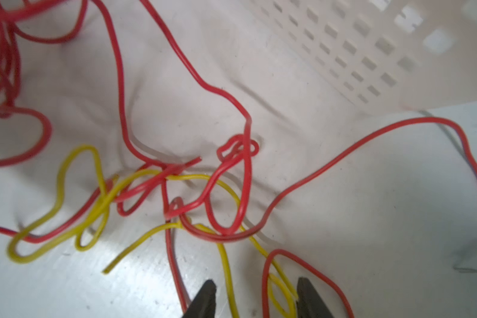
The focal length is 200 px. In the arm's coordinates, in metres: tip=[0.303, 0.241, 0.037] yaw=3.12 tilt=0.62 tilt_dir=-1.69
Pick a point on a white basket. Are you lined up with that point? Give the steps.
White basket: pixel (402, 54)
Spot straight below the gripper: (250, 272)
Gap right in the image: about 0.049 m
Gap up in the image: about 0.085 m
Image right, in the arm's axes = (cos(yaw), sin(yaw)) = (cos(3.12), sin(3.12)) = (-1.000, 0.022)
Image up, in the arm's axes = (-sin(yaw), cos(yaw)) = (-0.022, -1.000)
Move = gap right * image right + gap up * image up = 0.049 * (-1.000, 0.022) + 0.085 * (-0.022, -1.000) = (-0.051, -0.084) m
Goal = tip + move = (0.303, 0.241) + (-0.051, -0.084) = (0.252, 0.157) m
Distance to move = sqrt((-0.051)^2 + (-0.084)^2) = 0.098 m
Lined up (within 0.02 m)? 0.098 >= 0.02, so no
